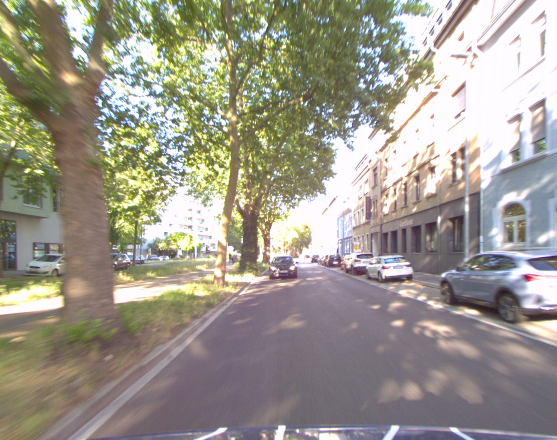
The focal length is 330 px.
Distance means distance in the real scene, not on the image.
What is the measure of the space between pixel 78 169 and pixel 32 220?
28513mm

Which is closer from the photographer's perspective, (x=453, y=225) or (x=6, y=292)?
(x=6, y=292)

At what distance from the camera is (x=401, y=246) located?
2709 cm

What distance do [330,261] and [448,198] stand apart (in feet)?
65.6

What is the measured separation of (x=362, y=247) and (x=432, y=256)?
20.7m

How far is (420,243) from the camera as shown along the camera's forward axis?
24868 millimetres

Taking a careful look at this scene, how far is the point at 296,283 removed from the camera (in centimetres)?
1759

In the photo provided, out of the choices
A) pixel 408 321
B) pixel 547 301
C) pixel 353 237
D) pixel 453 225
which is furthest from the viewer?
pixel 353 237

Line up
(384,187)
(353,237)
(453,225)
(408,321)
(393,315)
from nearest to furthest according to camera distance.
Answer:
(408,321), (393,315), (453,225), (384,187), (353,237)

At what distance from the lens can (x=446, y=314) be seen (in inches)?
354

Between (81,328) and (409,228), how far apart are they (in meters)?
24.5

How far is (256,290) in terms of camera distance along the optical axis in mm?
15308

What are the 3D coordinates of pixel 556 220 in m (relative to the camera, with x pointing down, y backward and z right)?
(0.06, -11.67, 9.77)

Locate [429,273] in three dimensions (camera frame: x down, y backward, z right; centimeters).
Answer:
(357, -2153, 997)

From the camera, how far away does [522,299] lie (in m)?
6.72

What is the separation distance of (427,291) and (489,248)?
4.11 metres

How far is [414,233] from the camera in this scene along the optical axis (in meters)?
25.0

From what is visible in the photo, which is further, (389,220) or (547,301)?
(389,220)

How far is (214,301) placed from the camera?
9.90 metres

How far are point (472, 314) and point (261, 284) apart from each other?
36.7ft

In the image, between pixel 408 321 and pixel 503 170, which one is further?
pixel 503 170

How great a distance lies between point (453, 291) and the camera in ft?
31.0

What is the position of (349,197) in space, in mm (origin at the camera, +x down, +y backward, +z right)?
(-3292, -52775, 11139)
